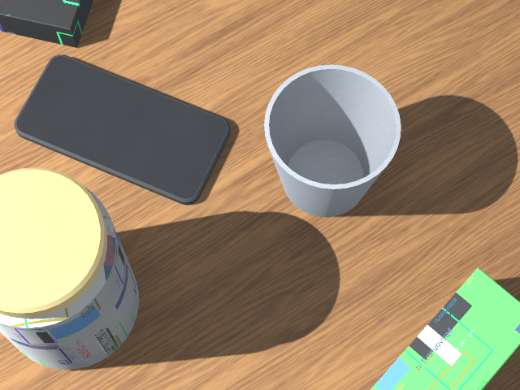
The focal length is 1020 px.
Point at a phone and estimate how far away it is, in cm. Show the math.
Location: (123, 129)
Edge pixels: (32, 90), (215, 166)
Apparent span = √((215 - 32)² + (166 - 90)²) = 198 px
True span ≈ 14.3 cm
Depth = focal length · true span / apparent span = 1020 · 14.3 / 198 = 73.7 cm
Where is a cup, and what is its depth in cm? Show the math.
Location: (331, 136)
Edge pixels: (284, 188), (371, 77)
Apparent span = √((371 - 284)² + (188 - 77)²) = 141 px
True span ≈ 9.0 cm
Depth = focal length · true span / apparent span = 1020 · 9.0 / 141 = 65.1 cm
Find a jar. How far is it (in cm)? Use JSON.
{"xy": [61, 271], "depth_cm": 53.9}
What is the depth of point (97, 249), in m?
0.544
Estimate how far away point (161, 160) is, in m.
0.706
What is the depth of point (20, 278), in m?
0.538
